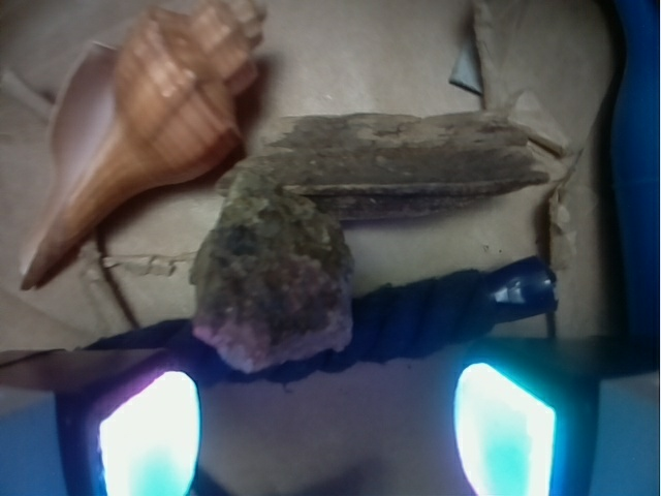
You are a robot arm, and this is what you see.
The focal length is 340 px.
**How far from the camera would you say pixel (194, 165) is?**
68 mm

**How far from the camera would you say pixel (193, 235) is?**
85 mm

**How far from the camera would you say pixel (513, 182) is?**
63 mm

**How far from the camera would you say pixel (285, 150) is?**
73 mm

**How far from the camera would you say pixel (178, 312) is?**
86 mm

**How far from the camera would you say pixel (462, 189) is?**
65 mm

